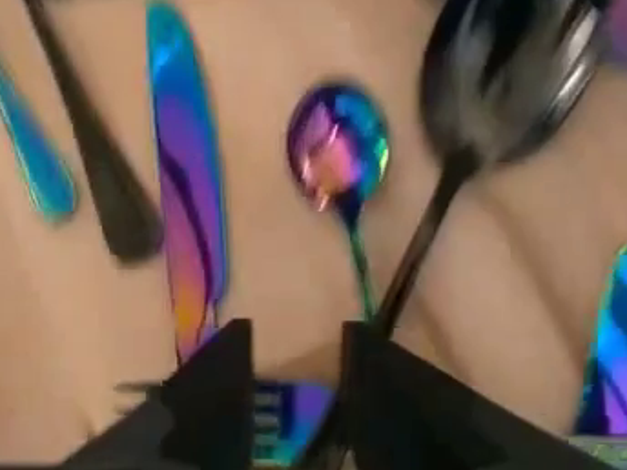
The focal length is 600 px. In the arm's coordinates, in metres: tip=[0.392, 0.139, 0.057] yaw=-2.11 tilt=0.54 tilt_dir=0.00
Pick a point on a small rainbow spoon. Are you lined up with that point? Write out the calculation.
Small rainbow spoon: pixel (338, 137)
Where the gripper would land: (349, 330)
Offset right in the picture ≈ -0.003 m
Offset up in the picture ≈ 0.057 m
Picture right, in the arm's axes = (cos(yaw), sin(yaw)) = (cos(-2.11), sin(-2.11)) = (-0.513, -0.858)
Picture up, in the arm's axes = (-sin(yaw), cos(yaw)) = (0.858, -0.513)
Move = offset right * picture right + offset up * picture up = -0.003 * (-0.513, -0.858) + 0.057 * (0.858, -0.513) = (0.050, -0.027) m
New position = tip + move = (0.392, 0.139) + (0.050, -0.027) = (0.442, 0.112) m
Length of the move = sqrt(0.050^2 + (-0.027)^2) = 0.057 m
Lined up (within 0.02 m)? 0.057 >= 0.02, so no
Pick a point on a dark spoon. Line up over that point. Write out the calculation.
Dark spoon: pixel (494, 30)
Where the gripper would land: (349, 330)
Offset right in the picture ≈ 0.040 m
Offset up in the picture ≈ 0.074 m
Picture right, in the arm's axes = (cos(yaw), sin(yaw)) = (cos(-2.11), sin(-2.11)) = (-0.513, -0.858)
Picture up, in the arm's axes = (-sin(yaw), cos(yaw)) = (0.858, -0.513)
Move = offset right * picture right + offset up * picture up = 0.040 * (-0.513, -0.858) + 0.074 * (0.858, -0.513) = (0.043, -0.072) m
New position = tip + move = (0.392, 0.139) + (0.043, -0.072) = (0.435, 0.067) m
Length of the move = sqrt(0.043^2 + (-0.072)^2) = 0.084 m
Already lined up (within 0.02 m)? 0.084 >= 0.02, so no
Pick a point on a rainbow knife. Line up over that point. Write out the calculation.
Rainbow knife: pixel (185, 175)
Where the gripper would land: (349, 330)
Offset right in the picture ≈ -0.053 m
Offset up in the picture ≈ 0.049 m
Picture right, in the arm's axes = (cos(yaw), sin(yaw)) = (cos(-2.11), sin(-2.11)) = (-0.513, -0.858)
Picture up, in the arm's axes = (-sin(yaw), cos(yaw)) = (0.858, -0.513)
Move = offset right * picture right + offset up * picture up = -0.053 * (-0.513, -0.858) + 0.049 * (0.858, -0.513) = (0.069, 0.020) m
New position = tip + move = (0.392, 0.139) + (0.069, 0.020) = (0.461, 0.159) m
Length of the move = sqrt(0.069^2 + 0.020^2) = 0.072 m
Already lined up (within 0.02 m)? 0.072 >= 0.02, so no
